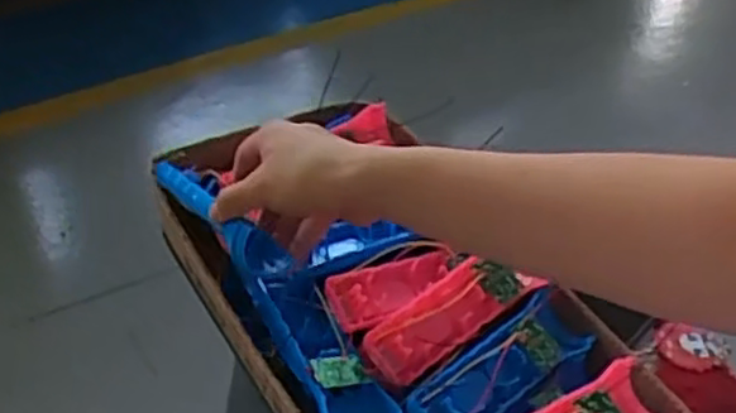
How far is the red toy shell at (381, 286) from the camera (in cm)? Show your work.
Edges: (326, 302), (454, 264)
Actual size: about 9.9 cm
Apparent size = sqrt((454 - 326)^2 + (302 - 264)^2) = 134 px
Focal length: about 880 px
Depth = focal length * actual size / apparent size = 880 * 9.9 / 134 = 65.0 cm
